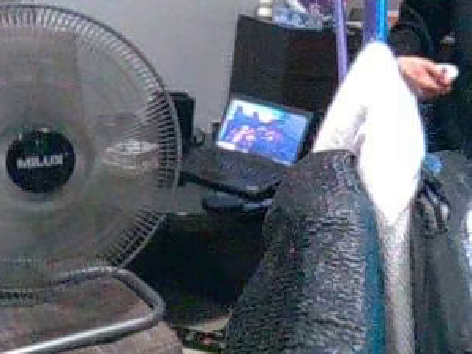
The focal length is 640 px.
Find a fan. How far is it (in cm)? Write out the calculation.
Position in the image: (14, 152)
Edge pixels: (13, 3), (13, 296)
Apparent span = 296 - 3 = 293 px
Actual span ≈ 46.4 cm
Depth = focal length * actual span / apparent span = 640 * 46.4 / 293 = 101.4 cm
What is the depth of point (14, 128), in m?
0.957
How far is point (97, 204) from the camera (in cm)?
104.2
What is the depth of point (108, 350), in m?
1.046
